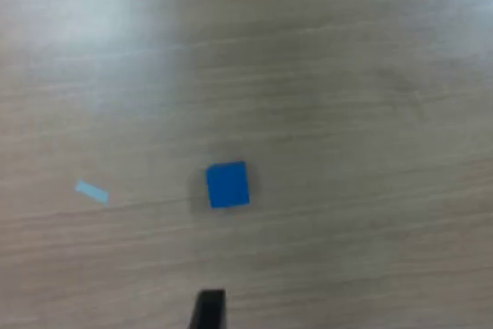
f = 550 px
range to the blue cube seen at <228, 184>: 357 millimeters
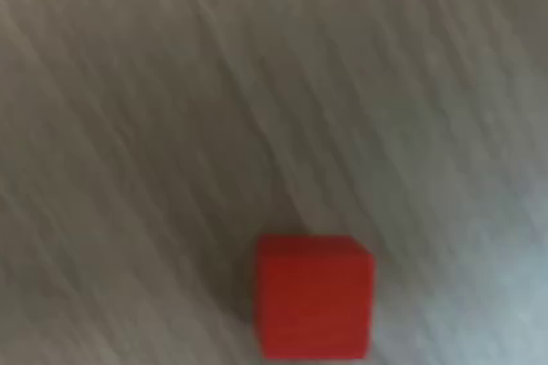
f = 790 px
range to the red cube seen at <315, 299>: 182 millimeters
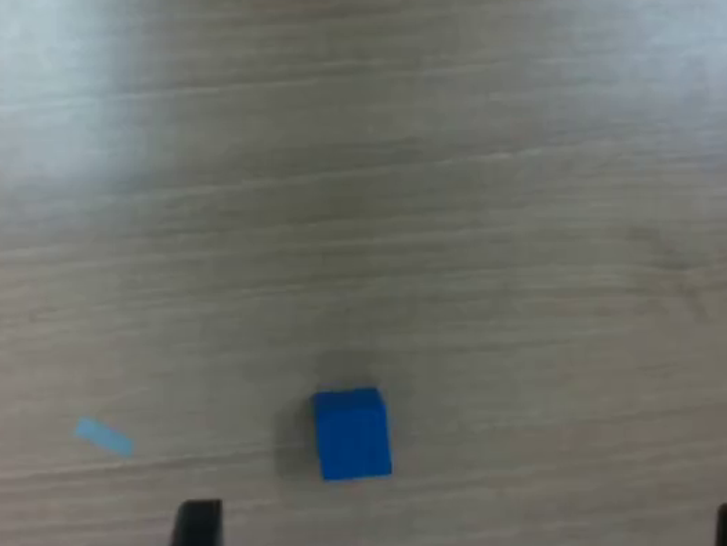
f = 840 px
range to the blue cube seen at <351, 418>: 301 millimeters
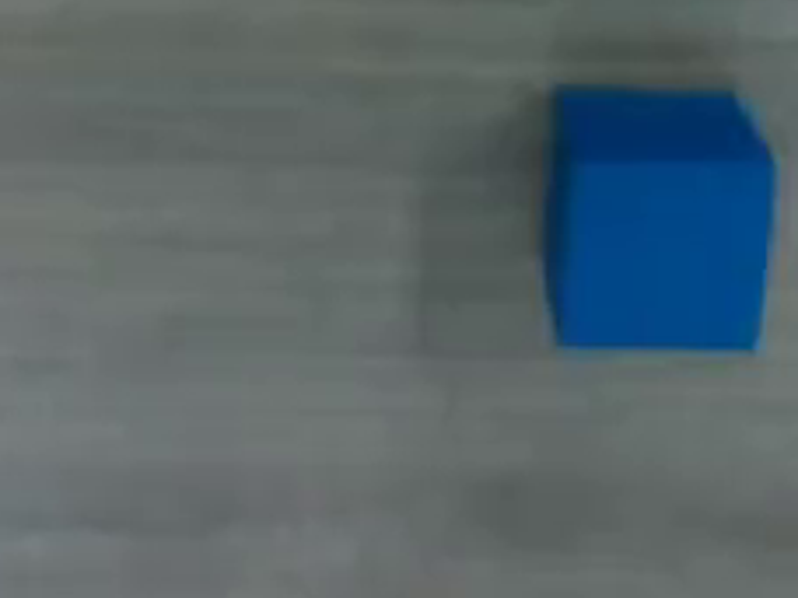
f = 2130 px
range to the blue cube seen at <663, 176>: 257 millimeters
